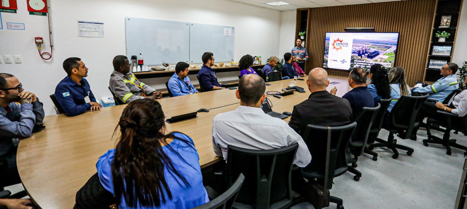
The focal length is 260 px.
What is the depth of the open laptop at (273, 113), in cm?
280.9
